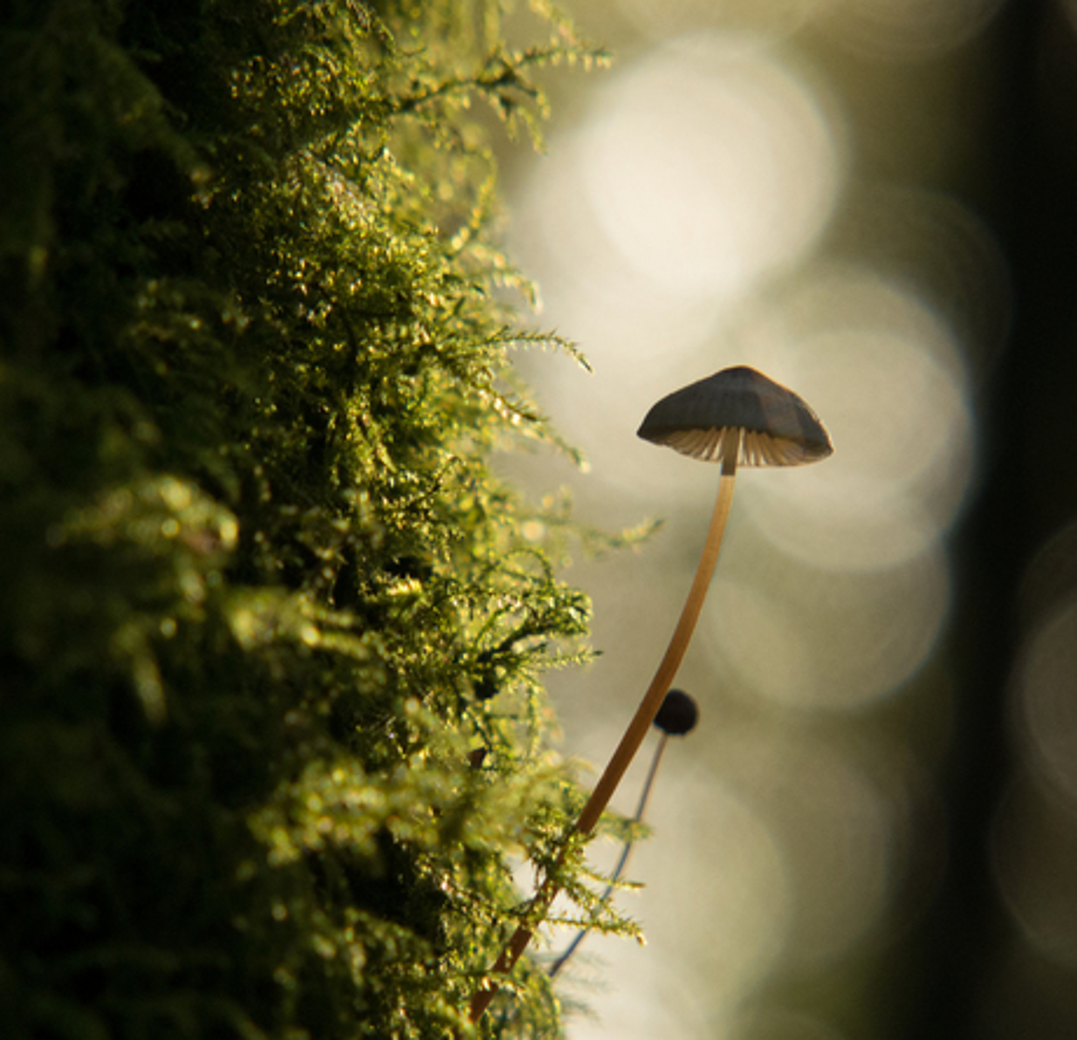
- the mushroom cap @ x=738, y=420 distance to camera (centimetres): 5.8
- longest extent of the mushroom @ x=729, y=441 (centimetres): 4.6
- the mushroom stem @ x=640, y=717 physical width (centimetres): 0.1
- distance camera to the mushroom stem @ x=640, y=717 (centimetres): 5.3
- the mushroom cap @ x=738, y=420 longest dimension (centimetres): 1.2
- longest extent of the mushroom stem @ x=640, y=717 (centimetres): 3.6
